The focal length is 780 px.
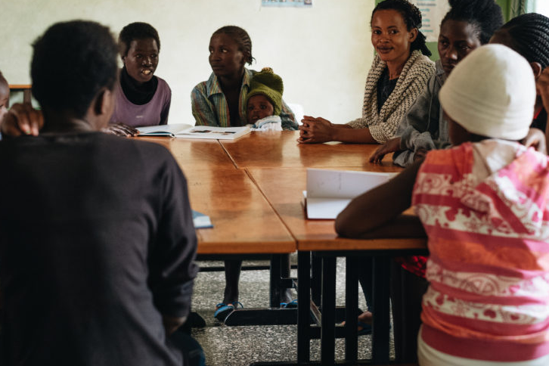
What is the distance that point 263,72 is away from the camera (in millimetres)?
3439

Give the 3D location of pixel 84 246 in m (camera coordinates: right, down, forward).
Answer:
(-0.28, 0.09, 1.16)

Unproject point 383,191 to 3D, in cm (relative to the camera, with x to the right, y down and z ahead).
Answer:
(20, 2, 145)

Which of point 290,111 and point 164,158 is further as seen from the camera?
point 290,111

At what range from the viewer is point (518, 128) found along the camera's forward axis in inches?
52.8

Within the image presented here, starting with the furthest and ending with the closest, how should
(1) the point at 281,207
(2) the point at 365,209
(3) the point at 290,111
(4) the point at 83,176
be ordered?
(3) the point at 290,111, (1) the point at 281,207, (2) the point at 365,209, (4) the point at 83,176

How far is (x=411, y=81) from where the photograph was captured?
9.29ft

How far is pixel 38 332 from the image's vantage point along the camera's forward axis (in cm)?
118

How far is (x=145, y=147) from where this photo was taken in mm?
1208

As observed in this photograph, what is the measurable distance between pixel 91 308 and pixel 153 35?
248cm

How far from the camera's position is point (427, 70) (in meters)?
2.82

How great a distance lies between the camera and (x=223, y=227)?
1.57 meters

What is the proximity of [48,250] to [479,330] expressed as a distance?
71cm

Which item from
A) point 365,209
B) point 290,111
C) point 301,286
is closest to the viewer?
point 365,209

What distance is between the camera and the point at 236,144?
9.36 ft

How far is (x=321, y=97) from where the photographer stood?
5075 mm

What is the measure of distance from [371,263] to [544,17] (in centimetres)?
101

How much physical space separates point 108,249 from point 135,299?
9 centimetres

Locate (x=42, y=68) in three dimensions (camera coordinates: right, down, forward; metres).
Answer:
(-0.36, -0.18, 1.22)

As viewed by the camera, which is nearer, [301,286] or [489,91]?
[489,91]

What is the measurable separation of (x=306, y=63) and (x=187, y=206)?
3.84 metres

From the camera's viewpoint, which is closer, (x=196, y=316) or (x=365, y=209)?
(x=365, y=209)

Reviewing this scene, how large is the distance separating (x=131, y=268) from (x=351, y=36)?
4.04 metres
